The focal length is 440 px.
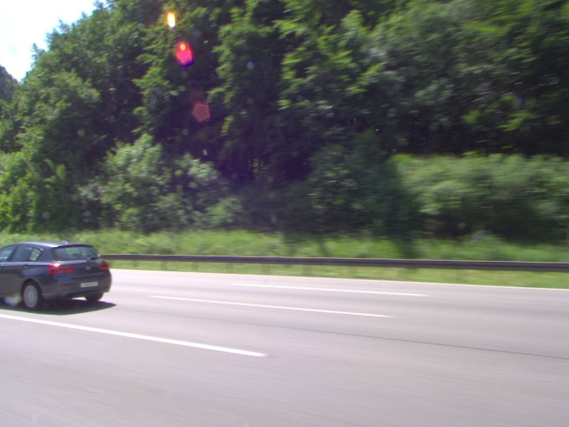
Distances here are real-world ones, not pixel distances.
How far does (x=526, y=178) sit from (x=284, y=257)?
11.2 meters

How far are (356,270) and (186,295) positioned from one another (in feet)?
35.7

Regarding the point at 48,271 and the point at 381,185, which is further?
the point at 381,185

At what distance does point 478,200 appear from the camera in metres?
21.4

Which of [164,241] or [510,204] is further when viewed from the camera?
[164,241]

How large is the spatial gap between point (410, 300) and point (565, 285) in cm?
801

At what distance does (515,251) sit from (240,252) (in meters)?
12.8

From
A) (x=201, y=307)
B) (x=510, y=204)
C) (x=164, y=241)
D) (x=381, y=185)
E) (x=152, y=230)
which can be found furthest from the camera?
(x=152, y=230)

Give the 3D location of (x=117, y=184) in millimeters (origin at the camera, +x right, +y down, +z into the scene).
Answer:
(-12815, -2143, 32946)

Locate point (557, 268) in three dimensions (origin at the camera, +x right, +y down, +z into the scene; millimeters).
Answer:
(8759, 1728, 15350)

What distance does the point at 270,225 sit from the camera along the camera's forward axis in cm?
2620

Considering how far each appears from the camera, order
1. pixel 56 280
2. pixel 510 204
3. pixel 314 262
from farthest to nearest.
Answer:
pixel 510 204
pixel 314 262
pixel 56 280

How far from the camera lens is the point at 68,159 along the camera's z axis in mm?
35118

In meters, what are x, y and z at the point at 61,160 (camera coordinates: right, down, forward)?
(-18.99, -4.40, 36.10)

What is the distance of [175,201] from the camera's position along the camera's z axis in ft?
93.6

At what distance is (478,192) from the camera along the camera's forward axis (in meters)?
21.3

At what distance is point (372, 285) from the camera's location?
1530cm

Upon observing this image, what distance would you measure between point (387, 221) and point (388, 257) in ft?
7.94

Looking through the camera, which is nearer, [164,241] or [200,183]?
[164,241]

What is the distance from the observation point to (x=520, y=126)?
25.6 metres

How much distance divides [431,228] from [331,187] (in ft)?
18.9

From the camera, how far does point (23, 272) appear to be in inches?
346

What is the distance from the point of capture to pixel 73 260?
8.42m
